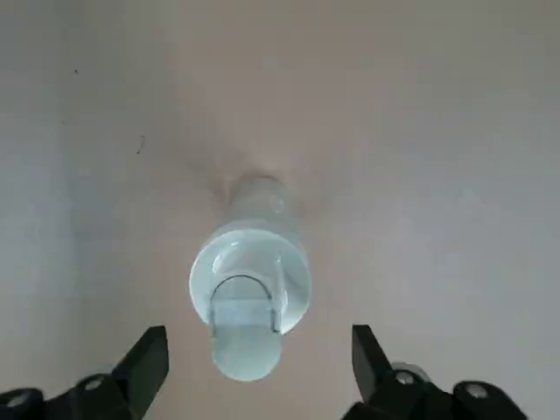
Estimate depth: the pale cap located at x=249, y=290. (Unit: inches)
Somewhere near 5.3 in.
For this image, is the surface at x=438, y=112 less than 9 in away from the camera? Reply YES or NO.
NO
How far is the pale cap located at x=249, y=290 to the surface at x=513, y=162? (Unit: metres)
Somewhere around 0.369 m.
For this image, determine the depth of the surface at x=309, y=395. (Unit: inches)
16.9 in.
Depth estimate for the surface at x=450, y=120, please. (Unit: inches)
Approximately 14.3 in.
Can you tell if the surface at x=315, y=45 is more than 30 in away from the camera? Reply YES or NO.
NO
